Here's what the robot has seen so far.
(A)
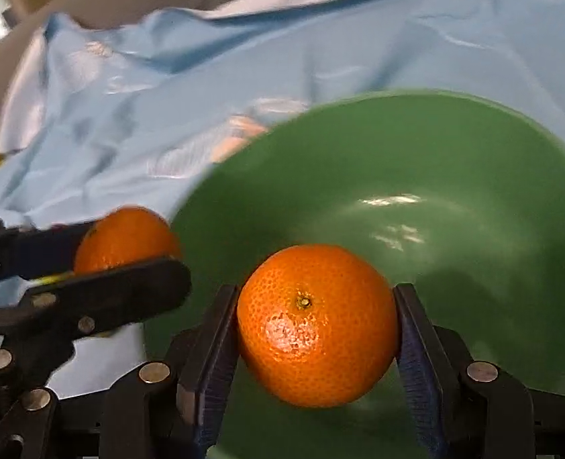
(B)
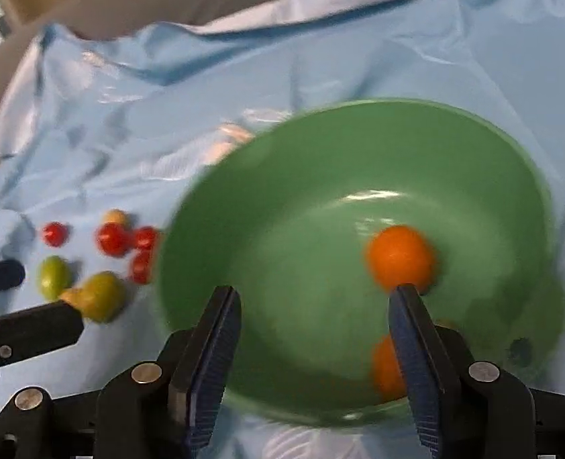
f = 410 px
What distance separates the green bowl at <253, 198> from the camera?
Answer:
Somewhere near 11.3 inches.
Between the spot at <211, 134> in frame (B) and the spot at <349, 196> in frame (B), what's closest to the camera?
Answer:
It looks like the spot at <349, 196> in frame (B) is nearer.
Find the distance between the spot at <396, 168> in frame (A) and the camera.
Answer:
About 9.7 inches from the camera.
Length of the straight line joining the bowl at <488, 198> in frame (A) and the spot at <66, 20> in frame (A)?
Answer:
That's roughly 26.0 inches.
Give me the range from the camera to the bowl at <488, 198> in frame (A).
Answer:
I'd say 8.5 inches.
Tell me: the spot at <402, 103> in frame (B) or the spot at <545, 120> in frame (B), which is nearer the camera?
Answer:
The spot at <402, 103> in frame (B).
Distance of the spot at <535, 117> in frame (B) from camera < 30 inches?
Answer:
yep
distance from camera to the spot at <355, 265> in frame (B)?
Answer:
About 10.7 inches.
